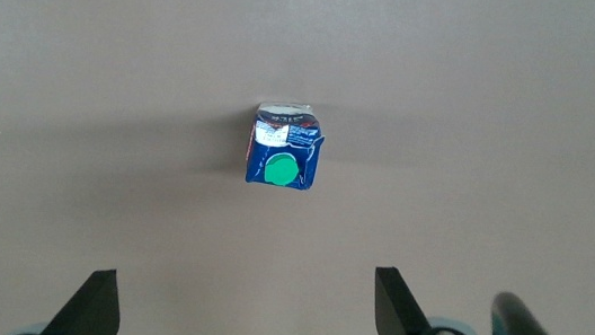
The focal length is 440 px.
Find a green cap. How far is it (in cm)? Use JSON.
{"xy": [281, 166], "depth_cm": 43.0}
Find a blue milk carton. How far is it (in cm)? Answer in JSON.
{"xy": [286, 137], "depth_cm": 42.9}
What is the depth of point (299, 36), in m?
0.613
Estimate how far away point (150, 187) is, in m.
0.642
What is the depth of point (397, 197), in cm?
65.0
